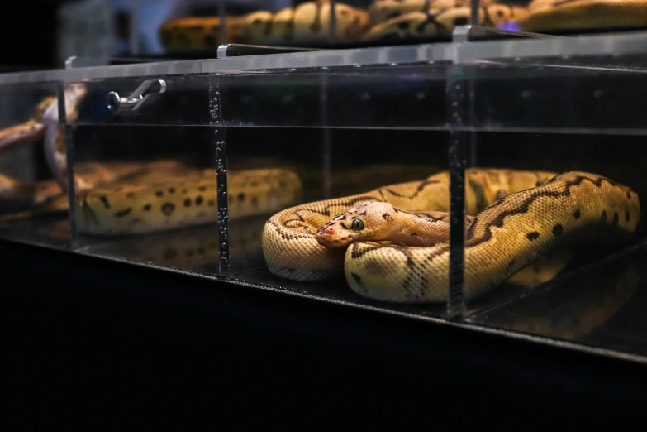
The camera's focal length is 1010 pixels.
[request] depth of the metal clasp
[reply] 67.1 centimetres
